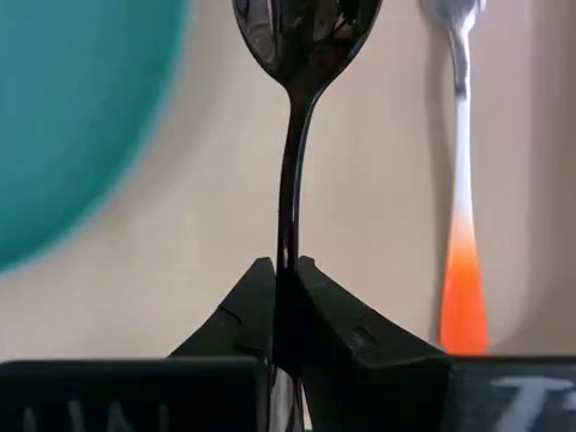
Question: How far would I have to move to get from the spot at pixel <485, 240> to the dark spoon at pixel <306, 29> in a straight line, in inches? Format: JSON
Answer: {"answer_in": 5.3}

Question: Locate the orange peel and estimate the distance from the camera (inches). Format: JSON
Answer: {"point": null, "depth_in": null}

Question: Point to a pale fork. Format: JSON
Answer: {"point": [457, 132]}

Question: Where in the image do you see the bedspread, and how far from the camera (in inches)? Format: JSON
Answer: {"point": null, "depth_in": null}

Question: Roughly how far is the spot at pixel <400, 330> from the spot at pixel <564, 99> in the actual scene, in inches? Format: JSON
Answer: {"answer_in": 5.8}

